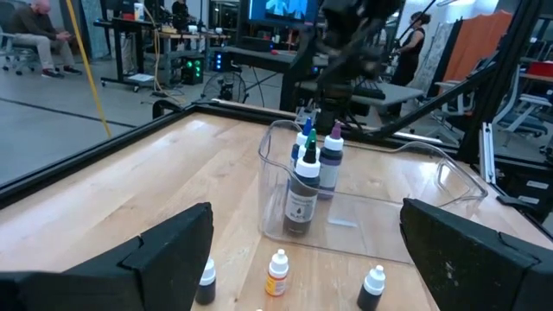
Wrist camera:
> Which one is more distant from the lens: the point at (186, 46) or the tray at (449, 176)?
point at (186, 46)
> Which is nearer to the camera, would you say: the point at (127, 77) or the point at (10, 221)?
point at (10, 221)
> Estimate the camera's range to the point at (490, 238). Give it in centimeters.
7
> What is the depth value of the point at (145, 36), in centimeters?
406
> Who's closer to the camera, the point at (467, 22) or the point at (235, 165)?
point at (235, 165)
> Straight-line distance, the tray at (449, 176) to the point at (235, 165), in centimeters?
46
